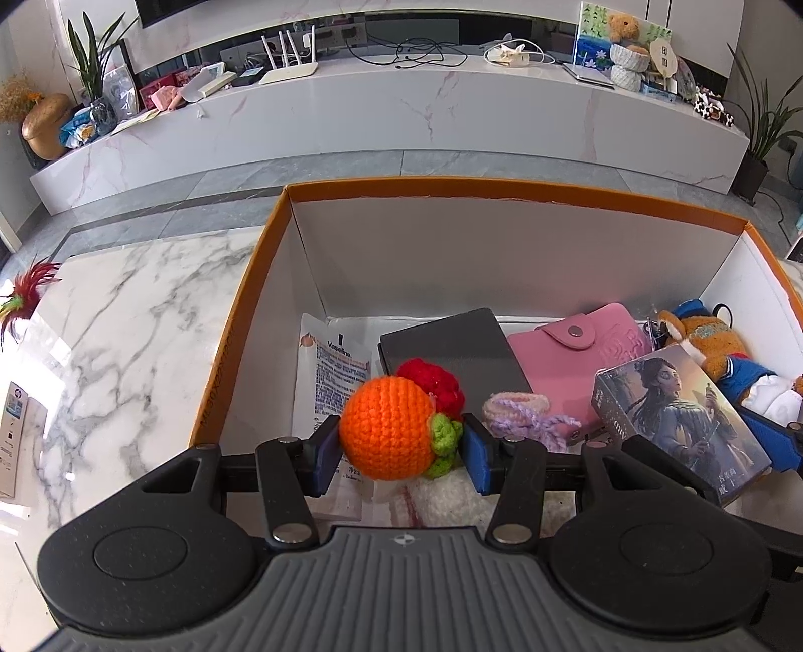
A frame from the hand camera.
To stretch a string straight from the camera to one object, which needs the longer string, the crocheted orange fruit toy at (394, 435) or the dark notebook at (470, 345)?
the dark notebook
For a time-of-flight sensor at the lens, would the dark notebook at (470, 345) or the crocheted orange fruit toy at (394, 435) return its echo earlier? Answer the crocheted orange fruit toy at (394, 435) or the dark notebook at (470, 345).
the crocheted orange fruit toy
